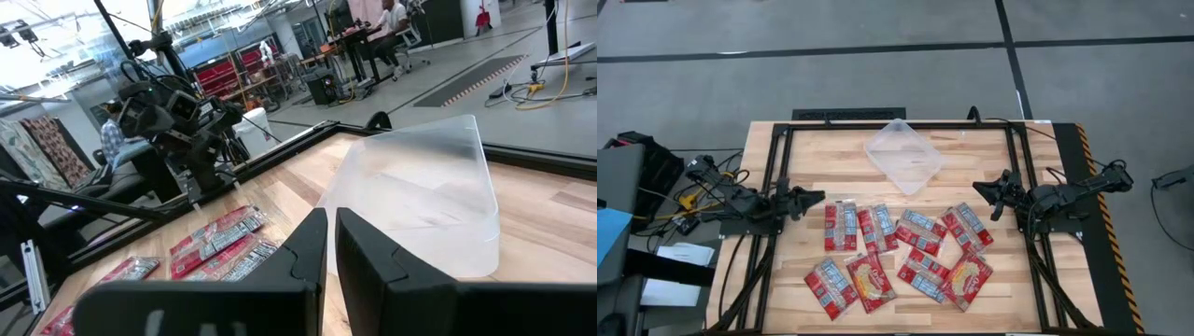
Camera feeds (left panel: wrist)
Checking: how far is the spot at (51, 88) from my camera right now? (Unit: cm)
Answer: It's 404.1 cm away.
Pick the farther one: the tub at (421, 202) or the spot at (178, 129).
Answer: The spot at (178, 129) is the farther one.
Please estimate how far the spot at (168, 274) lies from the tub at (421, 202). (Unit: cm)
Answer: Somewhere around 40.0 cm.
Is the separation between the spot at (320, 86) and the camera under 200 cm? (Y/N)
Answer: N
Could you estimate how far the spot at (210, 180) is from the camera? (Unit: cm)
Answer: 73.2 cm or so.
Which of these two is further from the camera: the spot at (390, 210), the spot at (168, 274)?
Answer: It would be the spot at (168, 274).
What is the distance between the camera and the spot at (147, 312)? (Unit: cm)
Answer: Approximately 3.4 cm.
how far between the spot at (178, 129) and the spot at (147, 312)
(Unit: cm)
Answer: Around 62.8 cm, point to point.
